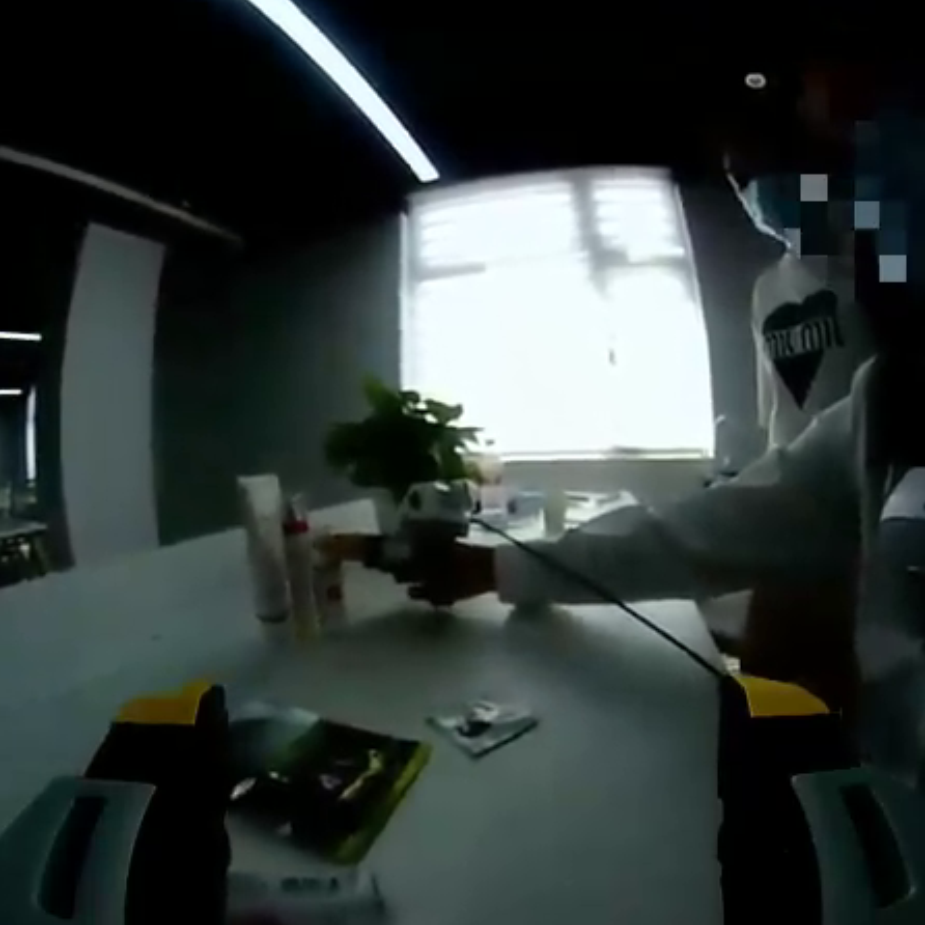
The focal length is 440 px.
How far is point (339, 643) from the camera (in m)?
0.45
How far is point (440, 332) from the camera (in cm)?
245.0
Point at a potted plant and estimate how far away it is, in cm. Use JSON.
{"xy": [409, 440], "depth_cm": 96.2}
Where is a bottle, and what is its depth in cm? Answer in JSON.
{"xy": [299, 544], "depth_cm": 46.7}
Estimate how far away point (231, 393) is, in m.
2.80
